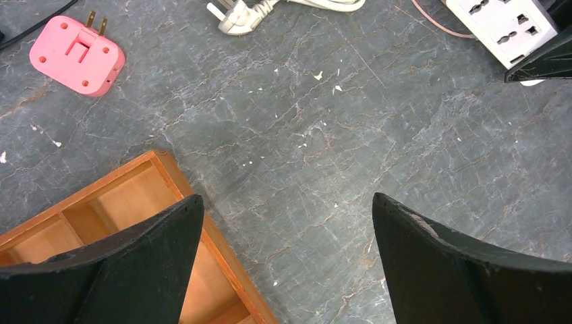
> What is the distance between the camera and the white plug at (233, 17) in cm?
27.3 cm
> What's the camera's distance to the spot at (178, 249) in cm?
11.4 cm
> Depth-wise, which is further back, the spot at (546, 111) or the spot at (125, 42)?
the spot at (546, 111)
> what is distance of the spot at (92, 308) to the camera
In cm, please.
6.5 cm
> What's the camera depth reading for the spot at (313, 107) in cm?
31.5 cm
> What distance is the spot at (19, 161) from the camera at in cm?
27.2 cm
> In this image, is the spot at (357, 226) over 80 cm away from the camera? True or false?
false
